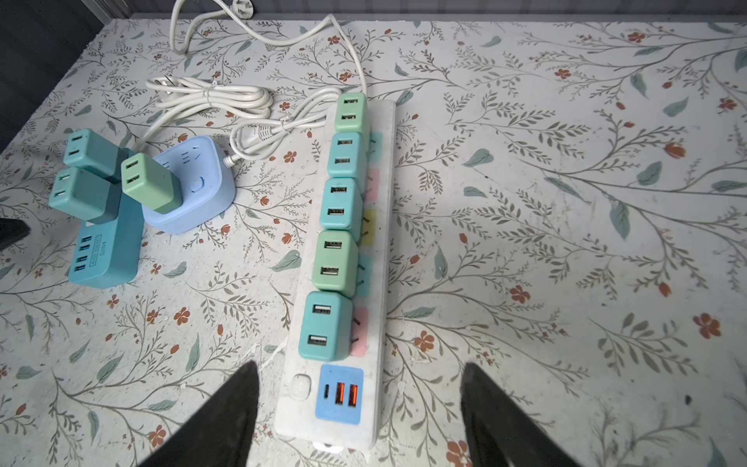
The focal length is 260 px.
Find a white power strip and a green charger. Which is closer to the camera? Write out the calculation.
White power strip: pixel (297, 422), depth ≈ 19.5 cm
Green charger: pixel (151, 185), depth ≈ 25.1 cm
Comparison: 19.5 < 25.1
Closer to the camera: white power strip
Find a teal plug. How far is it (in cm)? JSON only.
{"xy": [328, 310], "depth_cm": 17.6}
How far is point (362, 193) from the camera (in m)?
0.232
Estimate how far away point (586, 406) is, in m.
0.192
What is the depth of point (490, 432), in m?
0.073
